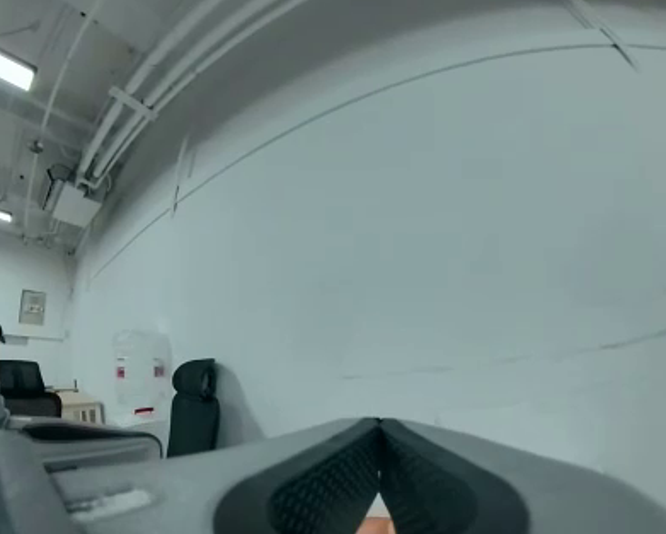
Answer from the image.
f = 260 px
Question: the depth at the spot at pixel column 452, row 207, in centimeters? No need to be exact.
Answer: I'd say 71 cm.

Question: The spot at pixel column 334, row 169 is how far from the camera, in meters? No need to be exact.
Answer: Around 0.99 m.

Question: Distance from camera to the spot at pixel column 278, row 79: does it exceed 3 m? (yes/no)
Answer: no

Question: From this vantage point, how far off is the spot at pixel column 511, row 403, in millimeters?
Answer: I'd estimate 492 mm.

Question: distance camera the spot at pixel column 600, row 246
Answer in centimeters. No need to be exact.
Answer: I'd say 46 cm.

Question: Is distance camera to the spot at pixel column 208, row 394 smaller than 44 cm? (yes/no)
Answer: no

